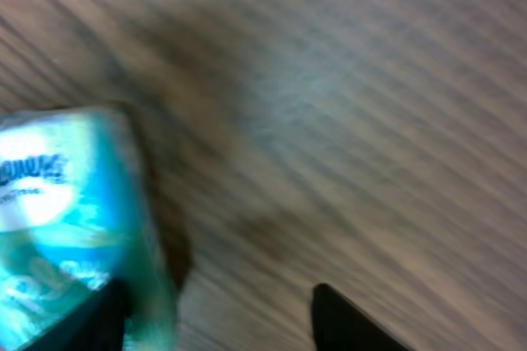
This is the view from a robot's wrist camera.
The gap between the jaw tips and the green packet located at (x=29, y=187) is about 0.061 m.
